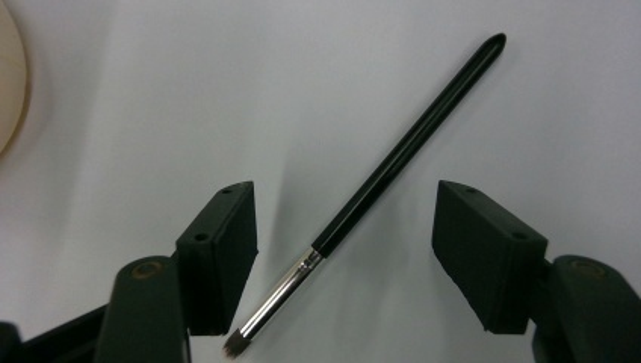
Q1. Depth of the thin brush seen at [401, 152] from the viewer (mm)? Use a full sentence.
A1. The distance between the lens and the thin brush seen at [401, 152] is 119 millimeters.

Q2. Report the depth value at the spot at [473, 273]. (Unit: mm) Use a full sentence.
A2. In this image, the depth of the spot at [473, 273] is roughly 78 millimeters.

Q3. How far is the spot at [164, 123] from me, looking through this camera (mm)? Use a full sentence.
A3. Measured from the camera, the spot at [164, 123] is 130 millimeters away.

Q4. What's the spatial distance between the thin brush seen at [401, 152] and the spot at [23, 74] (mm)? Use a full sentence.
A4. From the thin brush seen at [401, 152] to the spot at [23, 74] it is 150 millimeters.

Q5. How much further away from here is the spot at [303, 301] than the spot at [501, 260] (mm)? Use a full sentence.
A5. Along the viewing axis, the spot at [303, 301] lies beyond the spot at [501, 260] by 55 millimeters.

Q6. What's the z-distance of the spot at [272, 247] from the camera (mm)? Use a full sentence.
A6. The distance from the camera to the spot at [272, 247] is 124 millimeters.

Q7. Give the depth of the spot at [23, 74] relative to the camera. (Unit: mm) Use a full sentence.
A7. The spot at [23, 74] appears at a camera distance of 128 millimeters.

Q8. In three-dimensional space, how far apart are the spot at [272, 247] and the spot at [303, 301] (mm)? Use a full sentence.
A8. A string stretched from the spot at [272, 247] to the spot at [303, 301] would measure 23 millimeters.

